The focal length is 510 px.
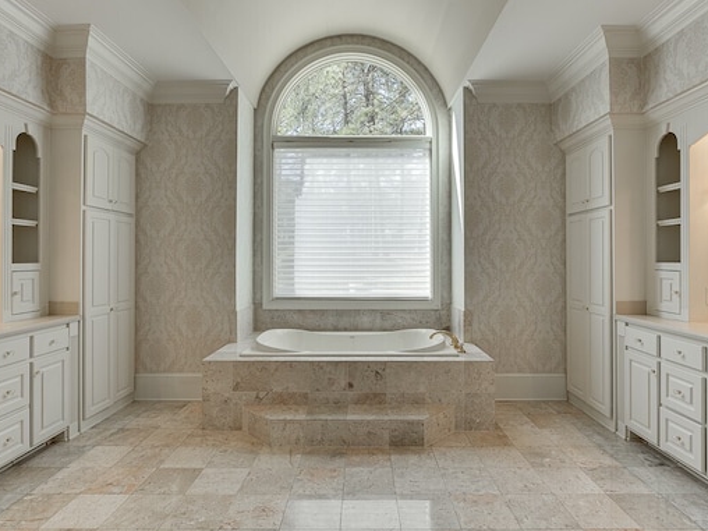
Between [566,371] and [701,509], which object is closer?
[701,509]

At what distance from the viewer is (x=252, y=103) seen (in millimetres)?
4722

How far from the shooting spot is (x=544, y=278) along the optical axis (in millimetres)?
4436

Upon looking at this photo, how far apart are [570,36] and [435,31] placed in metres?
1.06

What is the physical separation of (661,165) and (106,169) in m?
4.01

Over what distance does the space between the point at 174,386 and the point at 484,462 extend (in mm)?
2661

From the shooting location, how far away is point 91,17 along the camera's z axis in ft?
10.6

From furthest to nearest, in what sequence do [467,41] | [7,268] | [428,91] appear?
[428,91] → [467,41] → [7,268]

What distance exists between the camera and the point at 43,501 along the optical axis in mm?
2507

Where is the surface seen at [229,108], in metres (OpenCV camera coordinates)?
(-1.09, -1.37, 4.38)

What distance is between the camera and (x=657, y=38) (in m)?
3.35

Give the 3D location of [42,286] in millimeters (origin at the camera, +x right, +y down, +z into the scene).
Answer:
(-2146, 143, 3434)

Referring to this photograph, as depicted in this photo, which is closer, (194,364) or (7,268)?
(7,268)

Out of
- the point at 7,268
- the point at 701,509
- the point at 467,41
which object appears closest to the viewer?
the point at 701,509

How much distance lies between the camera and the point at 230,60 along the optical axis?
389 cm

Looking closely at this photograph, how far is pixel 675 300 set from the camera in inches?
131

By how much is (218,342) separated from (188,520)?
7.04 ft

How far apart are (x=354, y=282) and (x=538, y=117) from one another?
7.13ft

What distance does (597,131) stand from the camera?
3.79m

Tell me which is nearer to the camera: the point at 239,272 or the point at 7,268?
the point at 7,268

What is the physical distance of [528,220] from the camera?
444 centimetres

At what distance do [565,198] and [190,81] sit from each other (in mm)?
3353

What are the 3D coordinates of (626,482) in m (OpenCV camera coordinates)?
(1.47, 1.17, 2.79)
